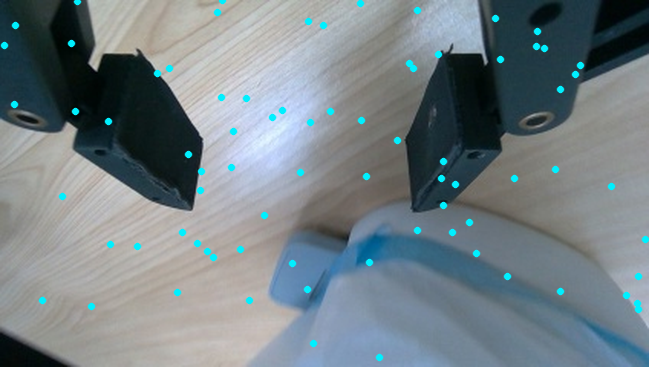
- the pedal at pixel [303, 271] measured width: 2.9cm
